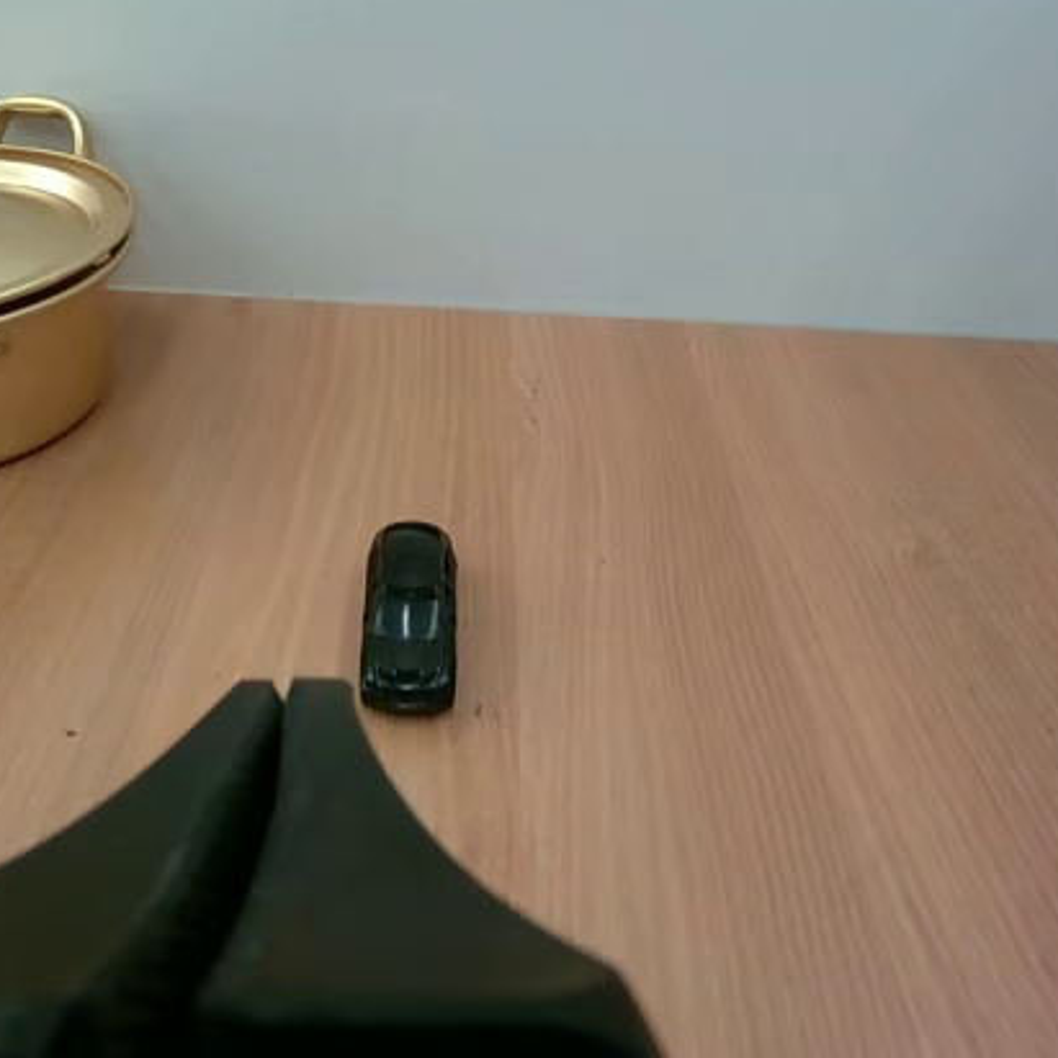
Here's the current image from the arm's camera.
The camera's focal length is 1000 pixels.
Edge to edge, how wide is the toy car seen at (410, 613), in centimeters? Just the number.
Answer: 2.6
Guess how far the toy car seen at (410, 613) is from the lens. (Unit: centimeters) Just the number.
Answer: 28.3
